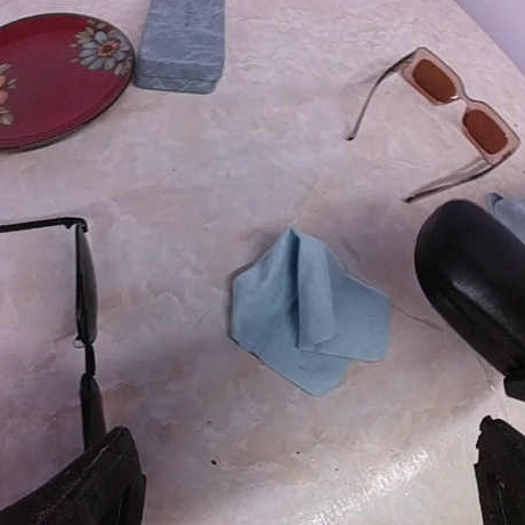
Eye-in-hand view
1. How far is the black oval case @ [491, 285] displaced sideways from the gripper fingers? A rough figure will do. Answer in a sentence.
Taken left-right from the claw, the black oval case @ [491, 285] is located 3 in right.
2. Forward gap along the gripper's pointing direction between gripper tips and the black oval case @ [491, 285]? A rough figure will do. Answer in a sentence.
The approach depth from the fingertips to the black oval case @ [491, 285] is about 3 in.
